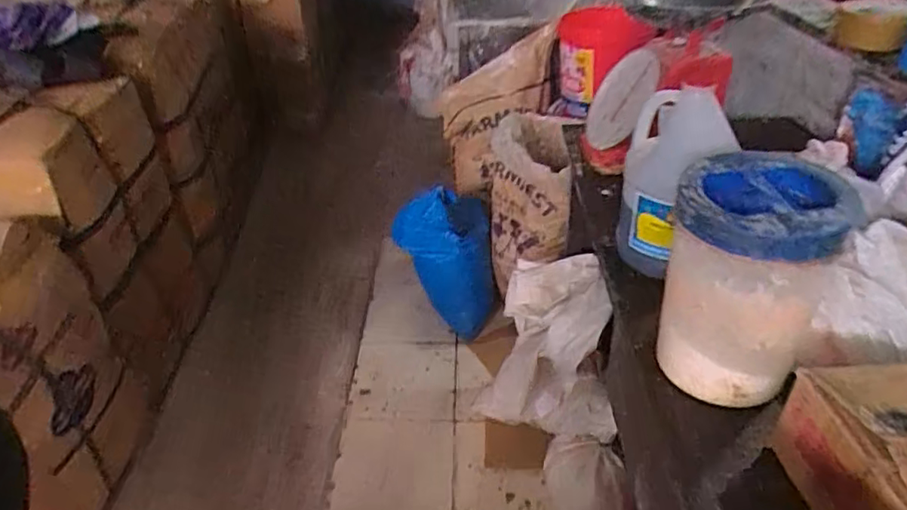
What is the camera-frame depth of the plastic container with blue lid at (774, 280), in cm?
64.9
